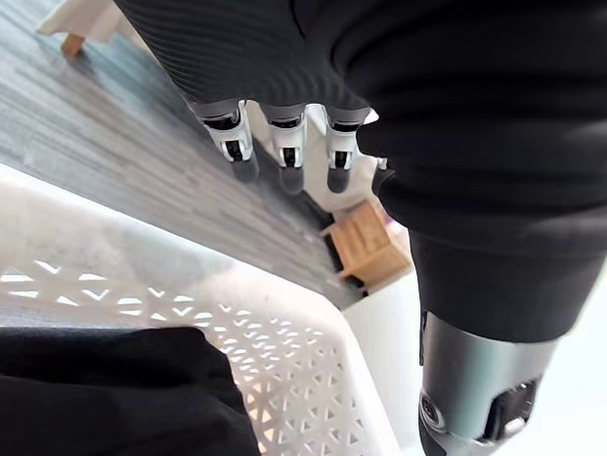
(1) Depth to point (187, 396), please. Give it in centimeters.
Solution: 9.8 centimeters
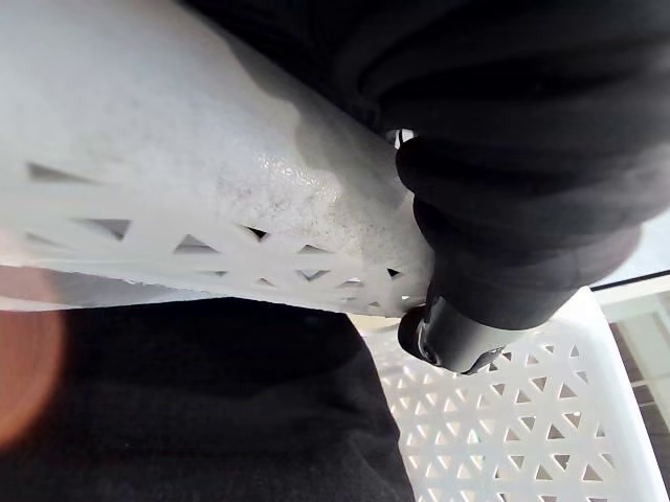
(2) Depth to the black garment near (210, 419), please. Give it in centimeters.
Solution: 10.8 centimeters
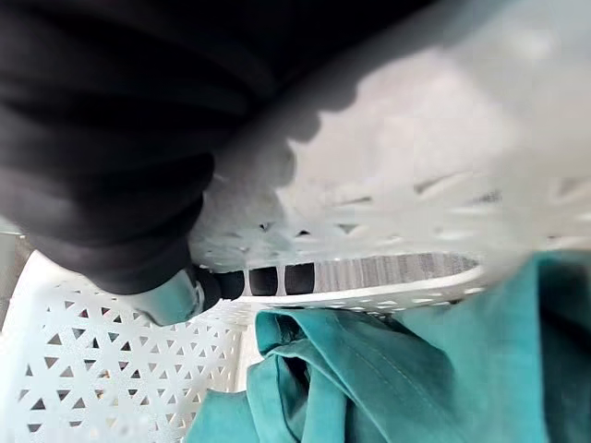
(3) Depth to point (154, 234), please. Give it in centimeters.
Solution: 6.0 centimeters
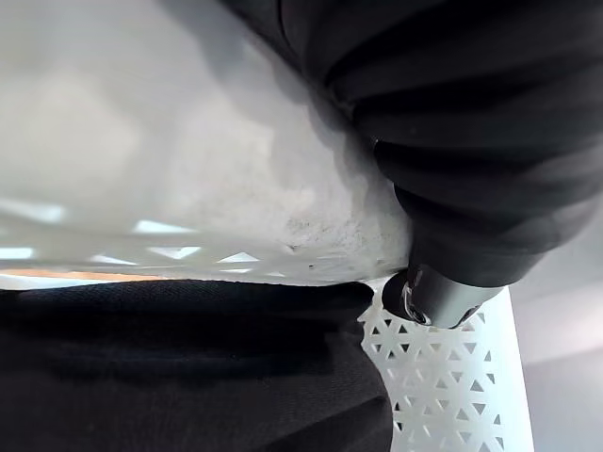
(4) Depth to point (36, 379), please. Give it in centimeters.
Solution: 7.4 centimeters
